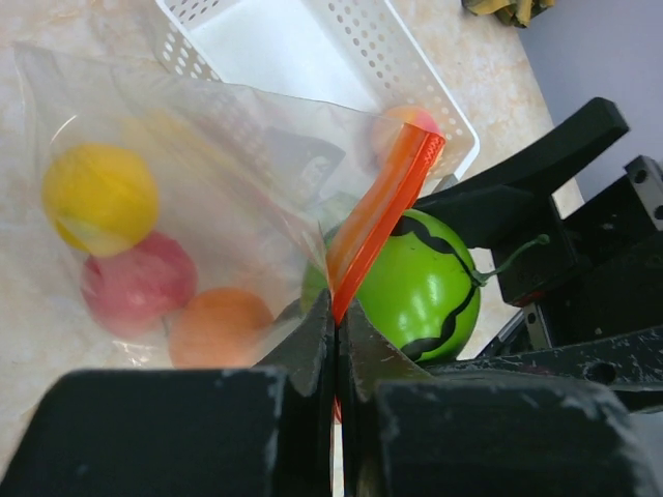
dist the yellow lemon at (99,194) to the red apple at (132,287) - 0.08 m.
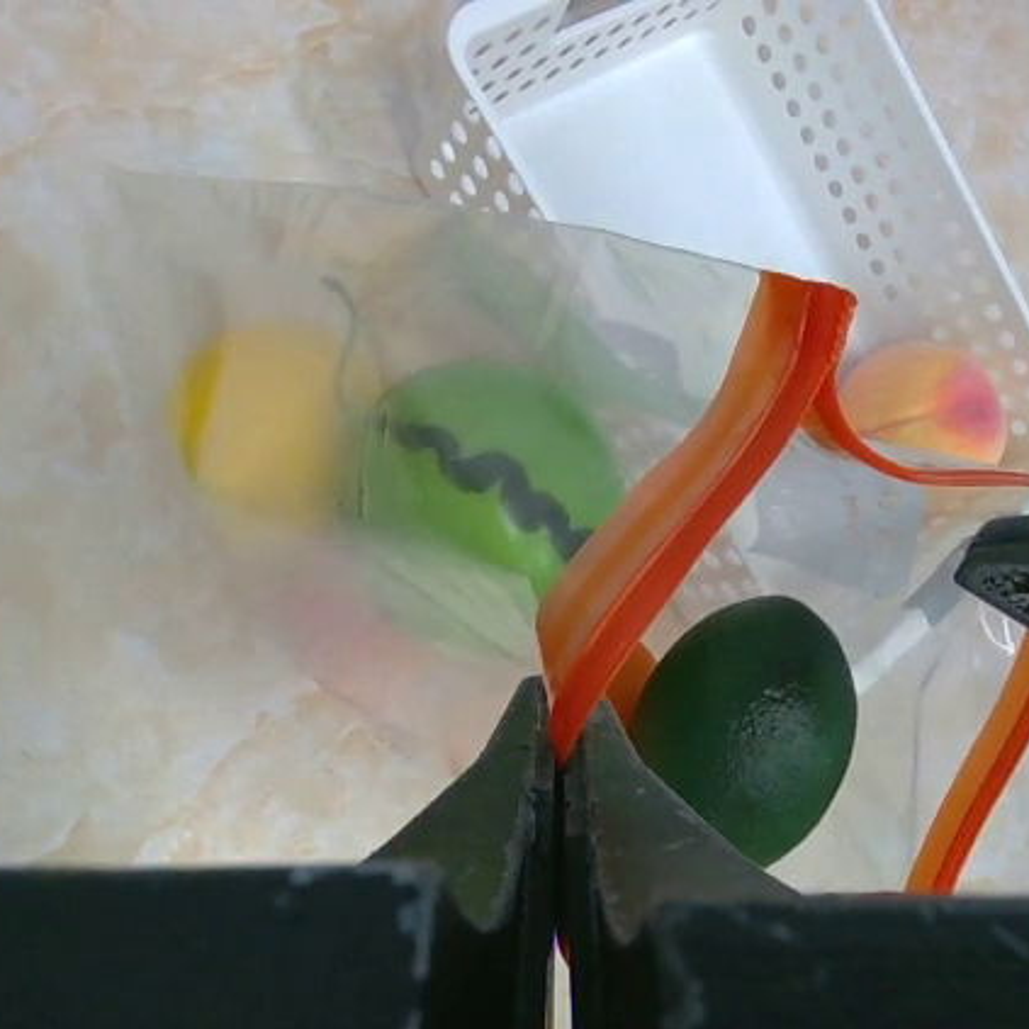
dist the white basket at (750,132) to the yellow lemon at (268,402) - 0.29 m.
